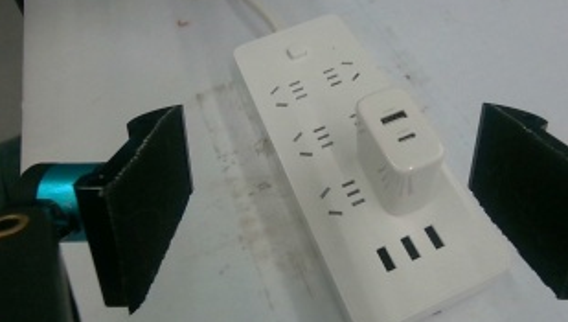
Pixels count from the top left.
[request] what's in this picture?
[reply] A white power strip with a white USB charger plugged into it, seen between two black gripper fingers.
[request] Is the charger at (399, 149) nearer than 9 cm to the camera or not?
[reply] no
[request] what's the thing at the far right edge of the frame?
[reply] It's a black gripper finger.
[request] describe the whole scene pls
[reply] A white power strip lies at an angle on a pale, smudged surface, with its cord running off the top of the frame. A white charger is plugged into its right side, and three USB ports sit near its lower end. Black gripper fingers come in from the left and right edges, with a shiny teal part behind the left one.
